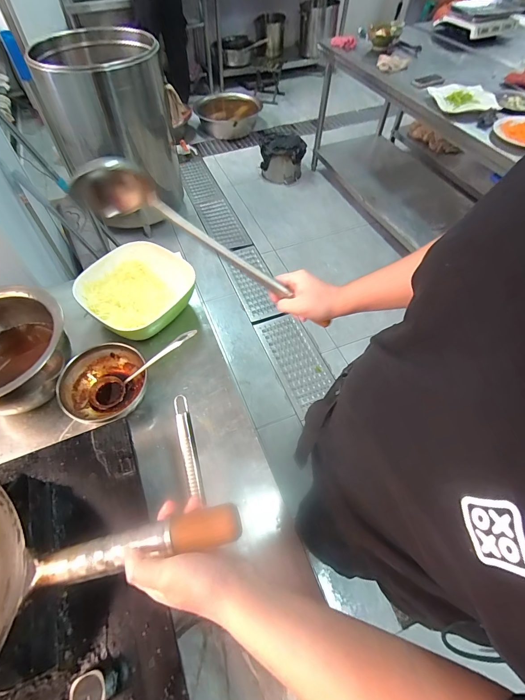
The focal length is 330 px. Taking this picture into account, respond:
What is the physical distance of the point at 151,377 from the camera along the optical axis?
753 mm

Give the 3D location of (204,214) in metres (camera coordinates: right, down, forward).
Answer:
(-0.451, -1.044, 2.507)

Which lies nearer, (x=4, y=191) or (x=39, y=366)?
(x=39, y=366)

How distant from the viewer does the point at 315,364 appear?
171.5cm

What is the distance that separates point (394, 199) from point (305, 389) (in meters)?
1.517

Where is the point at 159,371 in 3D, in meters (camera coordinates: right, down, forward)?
(-0.241, 0.048, 0.764)

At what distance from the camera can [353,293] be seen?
0.539m

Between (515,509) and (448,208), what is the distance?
2.541 m

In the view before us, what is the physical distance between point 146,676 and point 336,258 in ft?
7.187

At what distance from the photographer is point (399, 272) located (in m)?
0.523

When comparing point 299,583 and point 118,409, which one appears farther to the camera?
point 118,409

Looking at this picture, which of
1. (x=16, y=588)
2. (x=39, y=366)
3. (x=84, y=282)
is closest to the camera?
(x=16, y=588)

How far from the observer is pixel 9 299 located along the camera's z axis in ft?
2.237

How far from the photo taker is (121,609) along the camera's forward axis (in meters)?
0.450

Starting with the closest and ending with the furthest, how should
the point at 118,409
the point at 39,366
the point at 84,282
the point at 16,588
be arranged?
the point at 16,588, the point at 39,366, the point at 118,409, the point at 84,282

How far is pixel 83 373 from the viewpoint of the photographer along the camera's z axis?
2.279 feet

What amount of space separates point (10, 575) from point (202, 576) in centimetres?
25.3

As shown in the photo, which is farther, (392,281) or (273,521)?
(273,521)

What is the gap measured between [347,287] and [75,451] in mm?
530

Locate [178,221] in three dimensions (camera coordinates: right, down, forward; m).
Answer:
(-0.124, -0.192, 0.480)

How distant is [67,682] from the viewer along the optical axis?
40.2cm

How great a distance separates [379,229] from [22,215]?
209.1cm

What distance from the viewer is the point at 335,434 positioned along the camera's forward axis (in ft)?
1.362
